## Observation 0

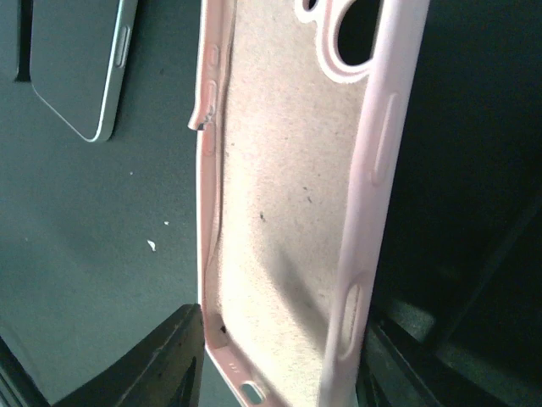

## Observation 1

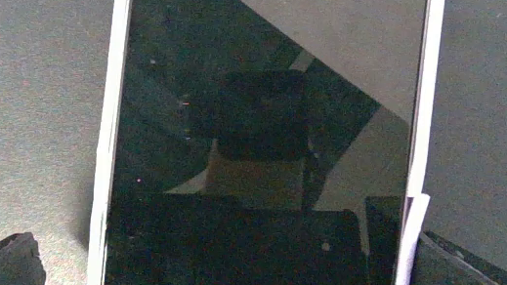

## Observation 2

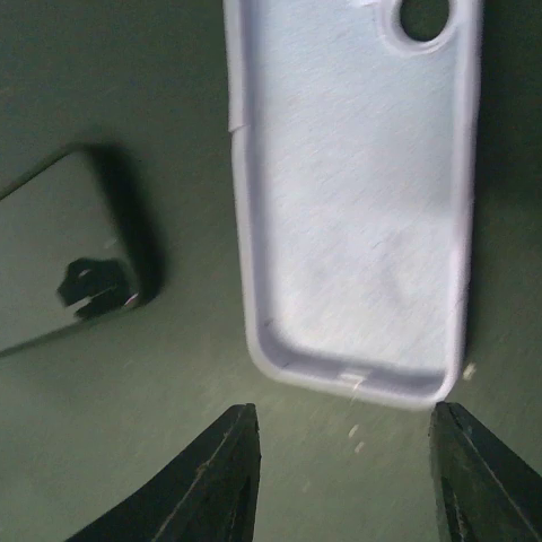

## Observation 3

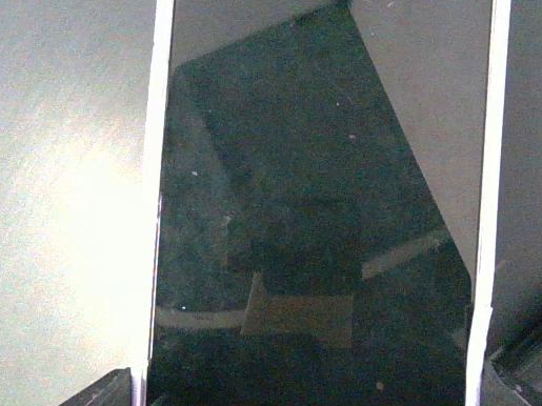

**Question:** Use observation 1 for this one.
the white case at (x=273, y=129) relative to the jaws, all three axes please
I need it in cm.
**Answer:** That's 1.3 cm right, 2.5 cm up and 1.8 cm forward.

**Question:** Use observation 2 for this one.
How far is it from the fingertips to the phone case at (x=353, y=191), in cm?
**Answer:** Approximately 7.7 cm.

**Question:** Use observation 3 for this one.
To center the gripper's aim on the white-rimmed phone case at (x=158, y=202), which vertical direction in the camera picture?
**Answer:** Go up to aim at the white-rimmed phone case at (x=158, y=202).

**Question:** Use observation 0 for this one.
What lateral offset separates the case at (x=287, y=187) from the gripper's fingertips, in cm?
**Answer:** Looks like 0.3 cm right.

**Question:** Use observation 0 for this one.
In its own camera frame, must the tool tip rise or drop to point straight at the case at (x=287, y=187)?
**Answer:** Should be up.

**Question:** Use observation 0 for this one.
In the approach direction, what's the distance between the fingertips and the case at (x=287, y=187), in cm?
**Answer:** 2.5 cm or so.

